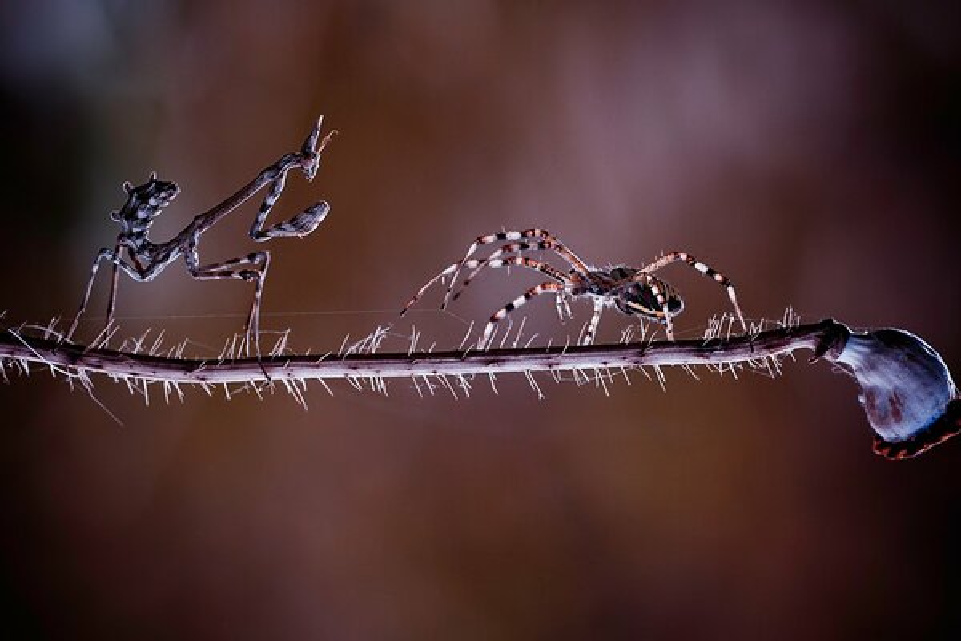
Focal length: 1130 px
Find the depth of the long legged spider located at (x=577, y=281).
The depth is 0.128 metres.
